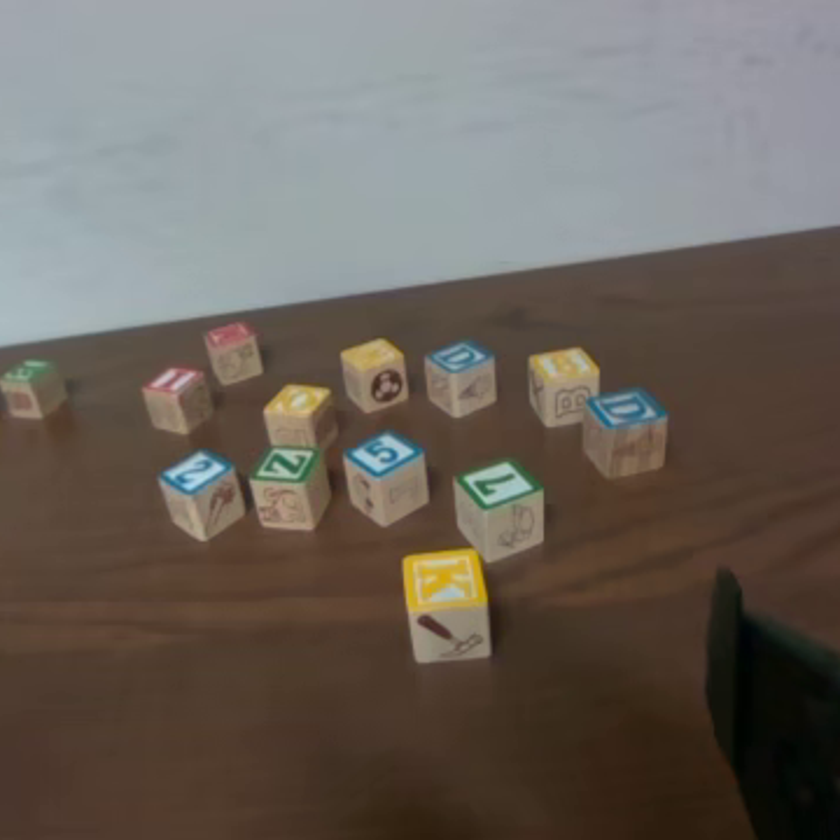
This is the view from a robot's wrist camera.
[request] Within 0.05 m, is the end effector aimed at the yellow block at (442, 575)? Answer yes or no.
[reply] no
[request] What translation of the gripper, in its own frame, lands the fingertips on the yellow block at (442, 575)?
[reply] right: 0.050 m, down: 0.109 m, forward: 0.174 m
